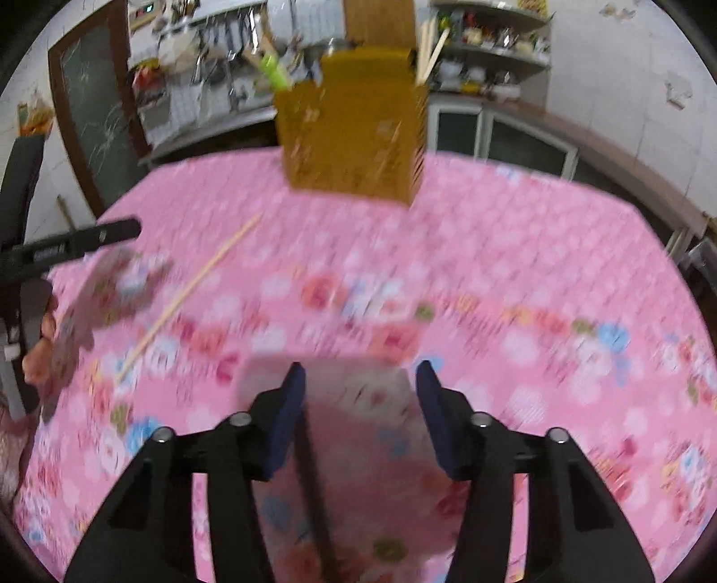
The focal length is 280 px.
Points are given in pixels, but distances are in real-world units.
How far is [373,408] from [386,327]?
0.055 m

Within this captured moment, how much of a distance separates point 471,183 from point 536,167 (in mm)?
925

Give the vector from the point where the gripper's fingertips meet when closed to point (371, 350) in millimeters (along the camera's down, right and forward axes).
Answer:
(-3, 6, 36)

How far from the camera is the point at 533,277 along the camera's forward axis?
197 millimetres

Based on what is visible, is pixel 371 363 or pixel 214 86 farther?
pixel 214 86

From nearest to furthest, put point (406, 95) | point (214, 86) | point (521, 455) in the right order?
point (521, 455) → point (406, 95) → point (214, 86)

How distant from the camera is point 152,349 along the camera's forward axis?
6.63 inches

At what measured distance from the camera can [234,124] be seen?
0.796 meters

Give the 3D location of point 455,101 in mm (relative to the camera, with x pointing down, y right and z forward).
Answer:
(-867, 428, 961)

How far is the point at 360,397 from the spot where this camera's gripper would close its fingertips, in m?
0.026

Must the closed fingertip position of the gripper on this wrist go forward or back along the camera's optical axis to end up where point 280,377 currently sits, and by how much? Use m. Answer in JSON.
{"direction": "forward", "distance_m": 0.025}

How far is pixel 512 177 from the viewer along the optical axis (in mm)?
328

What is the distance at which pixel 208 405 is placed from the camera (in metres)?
0.141

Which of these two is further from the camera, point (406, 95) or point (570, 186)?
point (570, 186)

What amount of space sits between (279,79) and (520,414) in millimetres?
353

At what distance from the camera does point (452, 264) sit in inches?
8.29

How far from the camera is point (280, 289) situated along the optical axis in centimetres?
20.3

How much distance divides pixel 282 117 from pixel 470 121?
1.202 m

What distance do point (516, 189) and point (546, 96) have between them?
1568mm

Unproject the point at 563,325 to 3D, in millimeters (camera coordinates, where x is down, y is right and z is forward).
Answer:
(23, 152, 164)

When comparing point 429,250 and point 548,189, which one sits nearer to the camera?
point 429,250

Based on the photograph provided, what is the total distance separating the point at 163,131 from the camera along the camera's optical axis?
106.8 cm

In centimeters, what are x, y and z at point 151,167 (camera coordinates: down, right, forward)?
(-50.1, -81.6, 76.7)

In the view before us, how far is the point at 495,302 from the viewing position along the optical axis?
0.599ft

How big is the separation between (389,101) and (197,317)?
24.4 centimetres

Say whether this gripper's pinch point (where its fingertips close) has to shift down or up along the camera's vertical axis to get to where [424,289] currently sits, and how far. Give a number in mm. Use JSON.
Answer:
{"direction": "up", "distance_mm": 41}

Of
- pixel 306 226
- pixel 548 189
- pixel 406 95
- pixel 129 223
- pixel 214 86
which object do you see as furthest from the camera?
pixel 214 86
